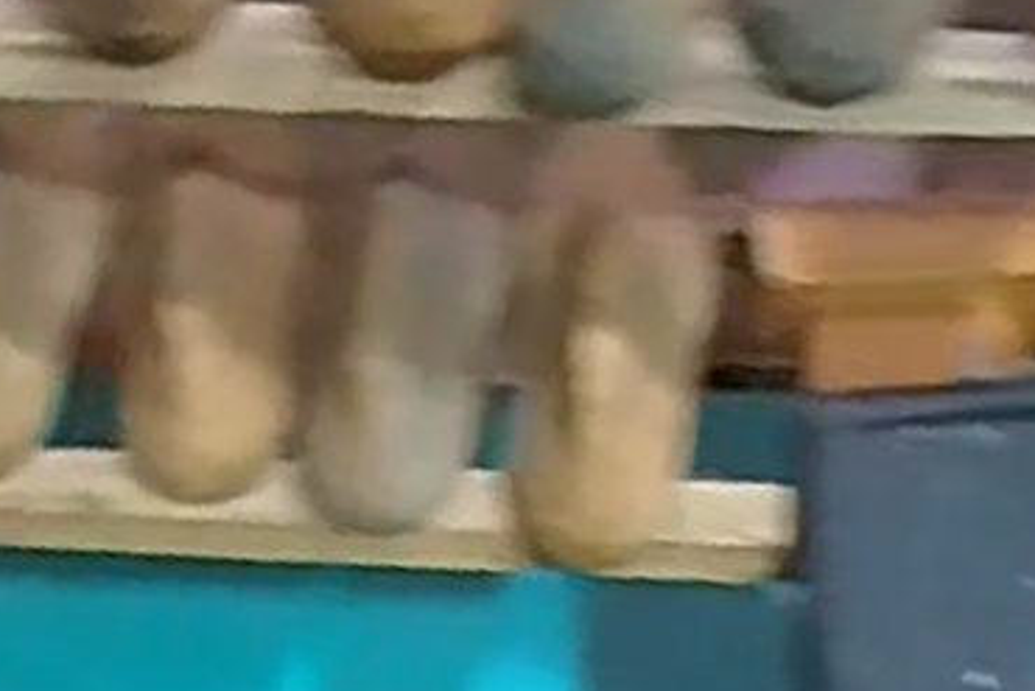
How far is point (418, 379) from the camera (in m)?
0.784
